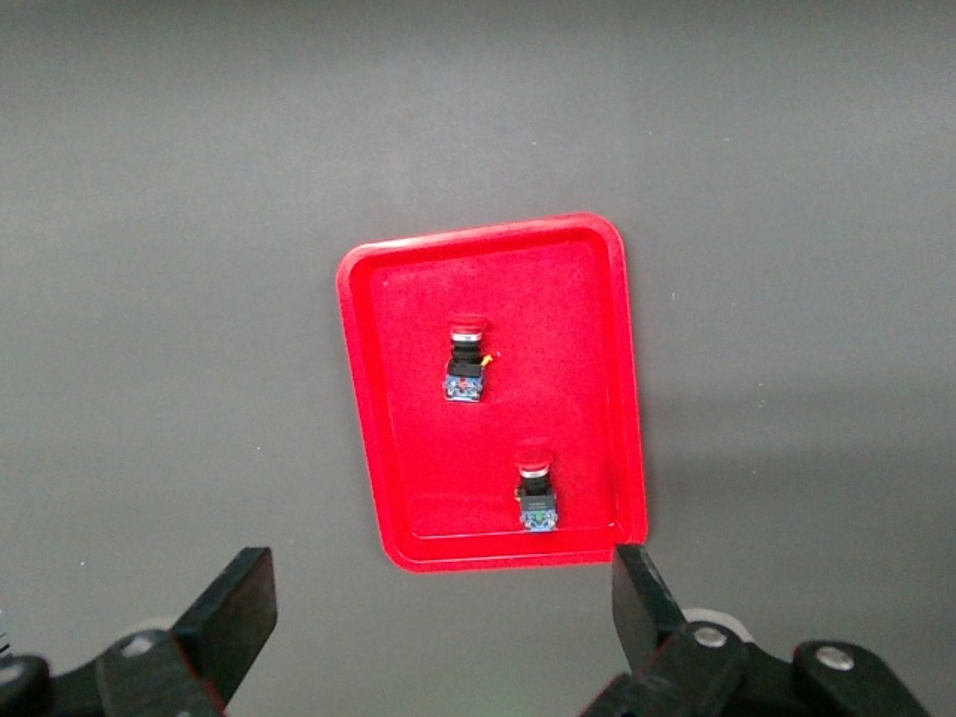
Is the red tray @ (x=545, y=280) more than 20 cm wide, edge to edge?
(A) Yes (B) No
(A)
